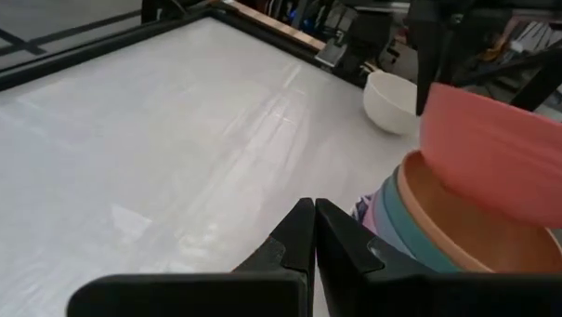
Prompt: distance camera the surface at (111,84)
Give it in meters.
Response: 0.444 meters

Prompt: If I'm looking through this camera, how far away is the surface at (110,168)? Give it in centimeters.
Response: 33.6 centimeters

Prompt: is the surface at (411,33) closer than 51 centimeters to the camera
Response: yes

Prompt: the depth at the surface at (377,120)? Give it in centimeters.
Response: 56.3 centimeters

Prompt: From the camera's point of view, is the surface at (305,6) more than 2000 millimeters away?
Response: yes

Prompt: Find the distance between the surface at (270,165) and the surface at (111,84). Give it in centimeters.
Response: 26.4 centimeters

